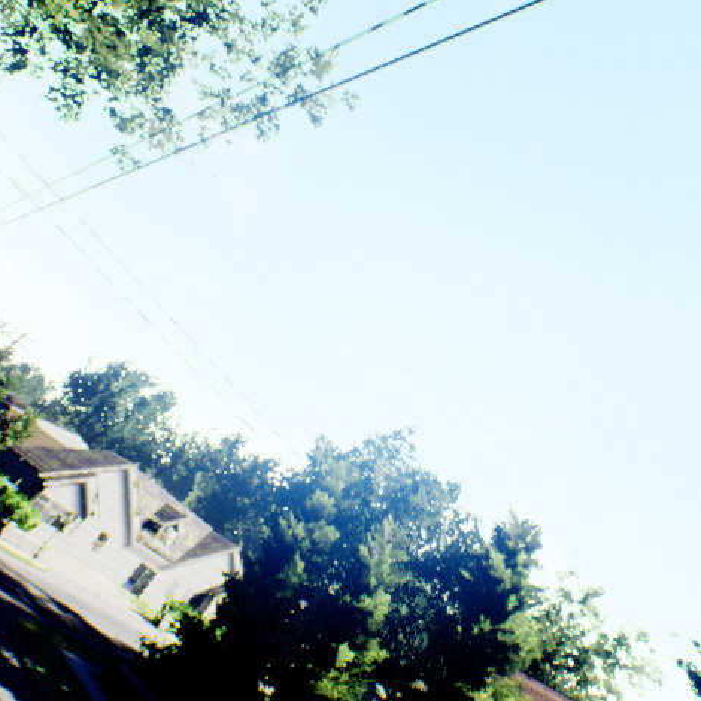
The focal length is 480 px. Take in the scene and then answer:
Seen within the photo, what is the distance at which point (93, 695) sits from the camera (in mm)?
17117

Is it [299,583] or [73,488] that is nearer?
[299,583]

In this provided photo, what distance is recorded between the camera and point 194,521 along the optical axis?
54.6 metres

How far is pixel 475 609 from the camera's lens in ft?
46.7

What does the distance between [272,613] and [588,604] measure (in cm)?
2897

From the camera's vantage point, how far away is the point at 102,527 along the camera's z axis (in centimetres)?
4396

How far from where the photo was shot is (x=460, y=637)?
13.4 m

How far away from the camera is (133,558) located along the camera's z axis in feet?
151

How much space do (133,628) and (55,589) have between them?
6085 millimetres

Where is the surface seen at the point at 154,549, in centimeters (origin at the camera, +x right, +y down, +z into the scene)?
(-1713, 1755, 4703)

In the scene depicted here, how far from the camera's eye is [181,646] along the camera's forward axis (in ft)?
59.8

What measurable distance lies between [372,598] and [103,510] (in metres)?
34.3

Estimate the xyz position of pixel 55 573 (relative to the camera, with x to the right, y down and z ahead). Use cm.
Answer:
(-1694, 1283, 3149)

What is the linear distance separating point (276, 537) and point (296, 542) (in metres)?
0.82

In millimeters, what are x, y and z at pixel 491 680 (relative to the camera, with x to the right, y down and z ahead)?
(4122, 9250, 14044)

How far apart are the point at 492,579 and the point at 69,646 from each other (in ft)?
52.8

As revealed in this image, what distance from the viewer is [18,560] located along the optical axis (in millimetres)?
28103

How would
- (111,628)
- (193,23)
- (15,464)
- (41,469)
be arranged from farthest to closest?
(15,464)
(41,469)
(111,628)
(193,23)

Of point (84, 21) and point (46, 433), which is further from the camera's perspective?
point (46, 433)

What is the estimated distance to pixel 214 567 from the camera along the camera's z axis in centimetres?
5162

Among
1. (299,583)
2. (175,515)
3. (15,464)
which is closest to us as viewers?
(299,583)

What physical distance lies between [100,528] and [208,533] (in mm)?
13875

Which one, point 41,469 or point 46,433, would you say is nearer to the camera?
point 41,469
